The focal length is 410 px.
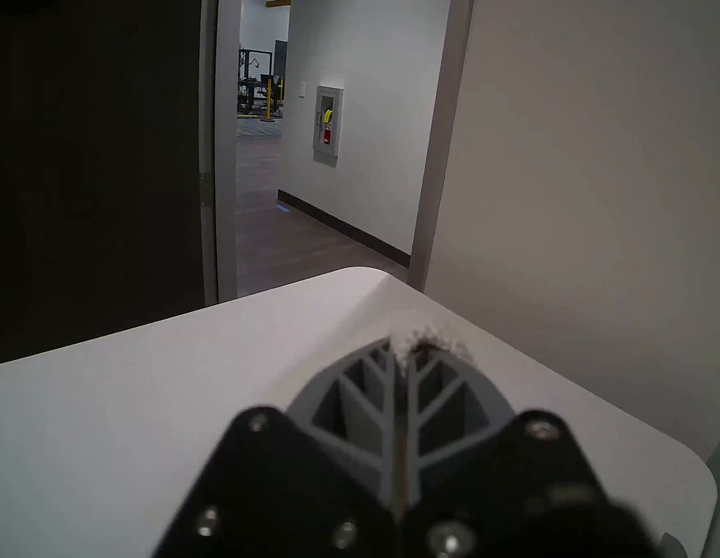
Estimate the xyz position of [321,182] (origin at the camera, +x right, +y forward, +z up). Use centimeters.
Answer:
(-33.2, 336.7, 79.9)

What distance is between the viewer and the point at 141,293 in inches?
48.76

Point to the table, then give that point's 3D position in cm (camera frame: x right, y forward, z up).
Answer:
(115,401), at (-19.2, 31.4, -9.8)

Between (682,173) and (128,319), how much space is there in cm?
138.1

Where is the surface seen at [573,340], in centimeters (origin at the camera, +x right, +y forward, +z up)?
(26.2, 47.4, -8.0)

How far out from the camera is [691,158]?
12.84 inches

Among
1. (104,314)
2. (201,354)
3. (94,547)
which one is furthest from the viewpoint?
(104,314)

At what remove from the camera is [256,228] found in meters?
3.172

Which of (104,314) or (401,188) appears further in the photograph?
(401,188)

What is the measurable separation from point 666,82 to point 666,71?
0.035ft

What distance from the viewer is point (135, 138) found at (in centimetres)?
104.8

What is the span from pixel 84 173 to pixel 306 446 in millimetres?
1194

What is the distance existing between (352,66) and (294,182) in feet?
4.058

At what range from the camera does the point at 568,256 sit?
45.2 centimetres

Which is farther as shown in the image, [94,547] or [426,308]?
[426,308]

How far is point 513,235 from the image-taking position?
19.75 inches

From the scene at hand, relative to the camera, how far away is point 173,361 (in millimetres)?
362

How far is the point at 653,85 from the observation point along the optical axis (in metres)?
0.333
